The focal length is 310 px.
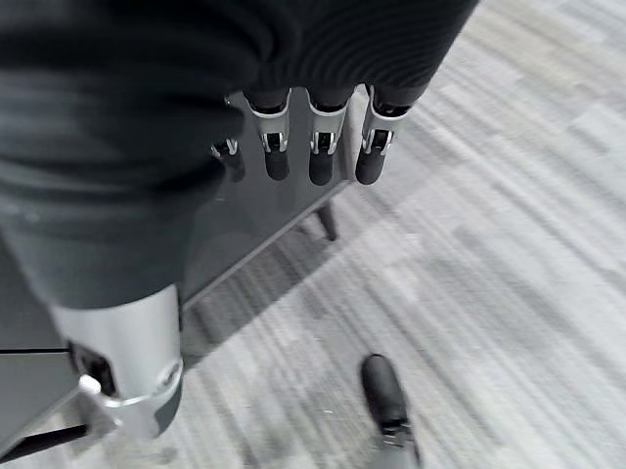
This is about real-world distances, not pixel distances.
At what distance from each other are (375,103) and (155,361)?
11.2 centimetres

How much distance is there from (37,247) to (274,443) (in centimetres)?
60.3

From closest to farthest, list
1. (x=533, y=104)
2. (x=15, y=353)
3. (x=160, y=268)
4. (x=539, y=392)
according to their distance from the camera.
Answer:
(x=160, y=268) < (x=15, y=353) < (x=539, y=392) < (x=533, y=104)

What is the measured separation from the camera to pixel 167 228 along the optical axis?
2.67 inches

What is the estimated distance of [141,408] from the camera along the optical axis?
0.088 metres

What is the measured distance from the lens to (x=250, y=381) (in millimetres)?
596

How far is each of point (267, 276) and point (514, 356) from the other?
0.473 meters

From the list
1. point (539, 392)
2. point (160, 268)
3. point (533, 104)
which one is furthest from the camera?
point (533, 104)

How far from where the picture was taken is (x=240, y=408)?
58.3 centimetres

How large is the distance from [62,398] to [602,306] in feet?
2.758

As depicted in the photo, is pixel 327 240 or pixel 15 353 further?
pixel 327 240

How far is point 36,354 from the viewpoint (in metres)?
0.317

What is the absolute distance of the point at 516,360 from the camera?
51.9 cm

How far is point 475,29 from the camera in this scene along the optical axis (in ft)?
2.613

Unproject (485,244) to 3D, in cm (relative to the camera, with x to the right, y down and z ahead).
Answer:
(36.3, -0.7, 60.0)

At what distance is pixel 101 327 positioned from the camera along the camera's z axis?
7.1 cm

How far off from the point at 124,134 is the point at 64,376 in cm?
44.3

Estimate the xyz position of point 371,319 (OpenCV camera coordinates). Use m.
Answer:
(0.140, 0.136, 0.592)

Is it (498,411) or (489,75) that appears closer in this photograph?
(498,411)

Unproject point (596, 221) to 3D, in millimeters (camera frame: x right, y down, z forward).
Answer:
(556, -51, 573)

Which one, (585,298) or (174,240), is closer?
(174,240)

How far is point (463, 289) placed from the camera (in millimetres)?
577

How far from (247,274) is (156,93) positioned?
63.5cm
